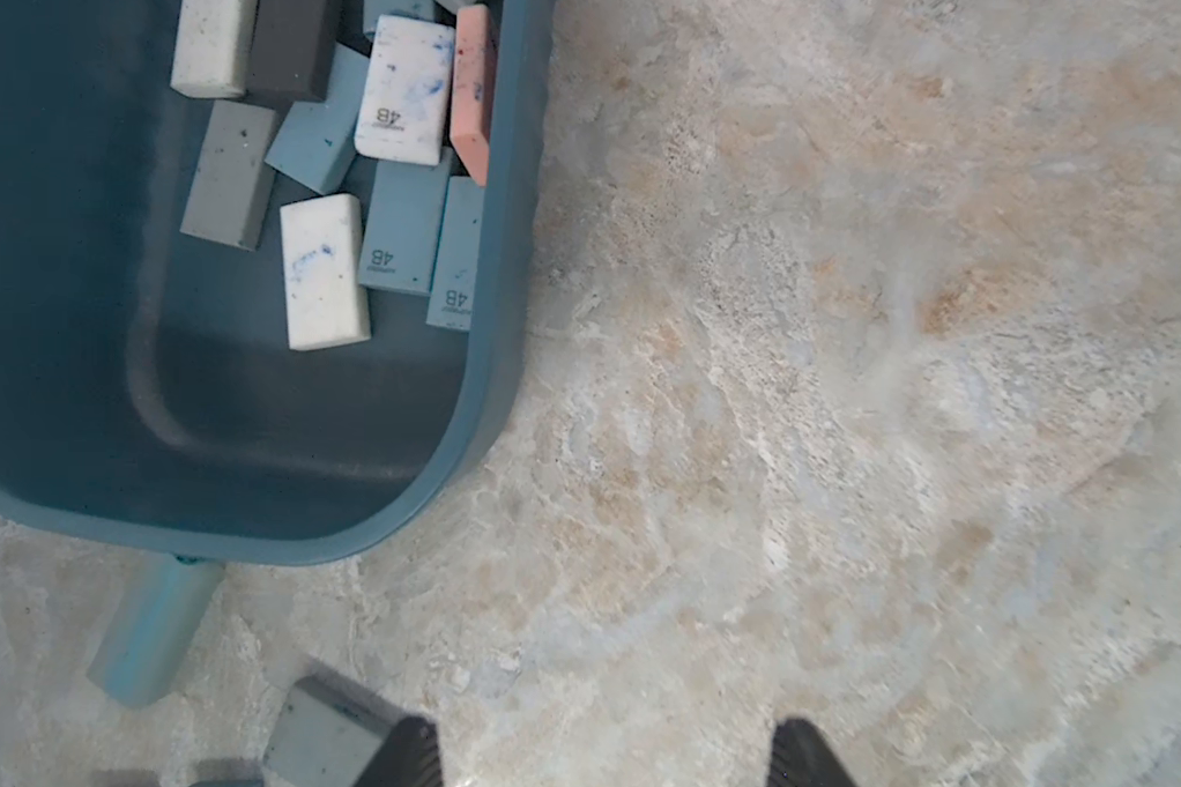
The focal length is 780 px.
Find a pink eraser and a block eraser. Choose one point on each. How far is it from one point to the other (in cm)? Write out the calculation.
Pink eraser: pixel (470, 38), depth ≈ 22.9 cm
Block eraser: pixel (409, 67), depth ≈ 24.1 cm
Difference in the image plane ≈ 2.2 cm
Depth difference = 24.1 - 22.9 = 1.2 cm
Straight-line distance = sqrt(difference in the image plane^2 + depth difference^2) = sqrt(2.2^2 + 1.2^2) = 2.5 cm
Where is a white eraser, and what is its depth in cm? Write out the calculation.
Location: (325, 303)
Edges: (317, 199), (329, 347)
Size in the image = sqrt((329 - 317)^2 + (347 - 199)^2) = 148 px
Actual size ≈ 4.4 cm
Depth = focal length * actual size / size in the image = 780 * 4.4 / 148 = 23.2 cm
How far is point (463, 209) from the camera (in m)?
0.24
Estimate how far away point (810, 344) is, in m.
0.23
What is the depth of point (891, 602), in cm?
21.7
